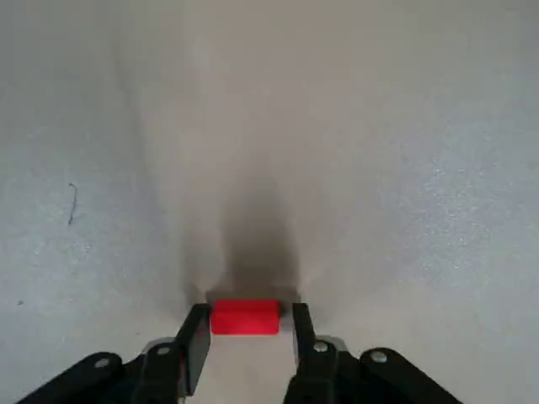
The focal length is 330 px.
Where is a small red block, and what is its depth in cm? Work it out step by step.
Position in the image: (234, 317)
Edges: (211, 317), (279, 317)
Size in the image = 279 - 211 = 68 px
Actual size: about 3.1 cm
Distance = focal length * actual size / size in the image = 330 * 3.1 / 68 = 15.0 cm
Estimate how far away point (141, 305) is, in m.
0.161
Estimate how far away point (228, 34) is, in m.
0.130
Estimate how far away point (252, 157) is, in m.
0.142
